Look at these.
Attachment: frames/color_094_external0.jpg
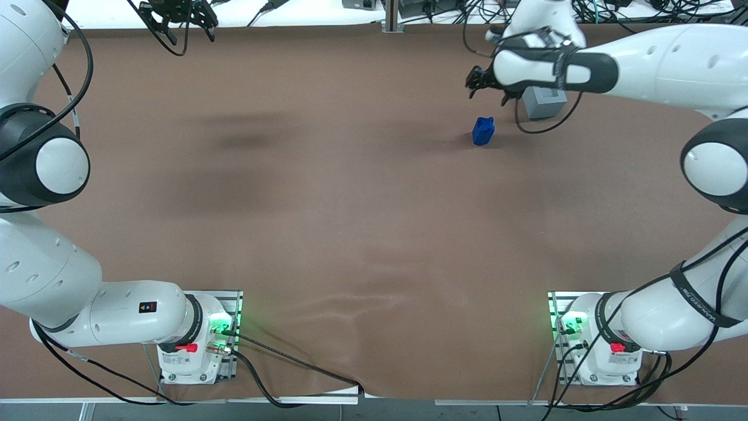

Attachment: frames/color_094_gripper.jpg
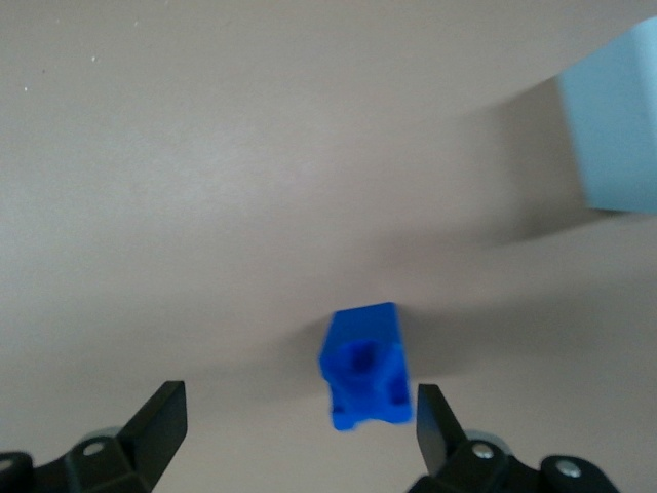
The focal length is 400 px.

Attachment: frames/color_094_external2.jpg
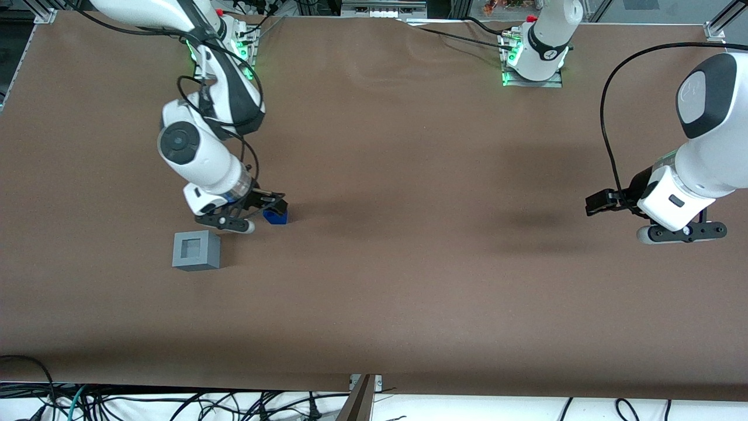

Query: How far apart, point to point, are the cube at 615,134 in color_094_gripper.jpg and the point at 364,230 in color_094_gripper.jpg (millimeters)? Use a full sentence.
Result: The straight-line distance between the cube at 615,134 in color_094_gripper.jpg and the point at 364,230 in color_094_gripper.jpg is 156 millimetres.
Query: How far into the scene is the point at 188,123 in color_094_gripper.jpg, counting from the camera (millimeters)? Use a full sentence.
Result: The point at 188,123 in color_094_gripper.jpg has a depth from the camera of 283 millimetres.
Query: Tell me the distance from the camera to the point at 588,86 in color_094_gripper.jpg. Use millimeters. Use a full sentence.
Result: The scene depth at the point at 588,86 in color_094_gripper.jpg is 223 millimetres.
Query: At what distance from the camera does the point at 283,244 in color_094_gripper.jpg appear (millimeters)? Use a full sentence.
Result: In camera coordinates, the point at 283,244 in color_094_gripper.jpg has a depth of 288 millimetres.
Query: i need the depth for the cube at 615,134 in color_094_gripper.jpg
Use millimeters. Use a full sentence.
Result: In camera coordinates, the cube at 615,134 in color_094_gripper.jpg has a depth of 212 millimetres.
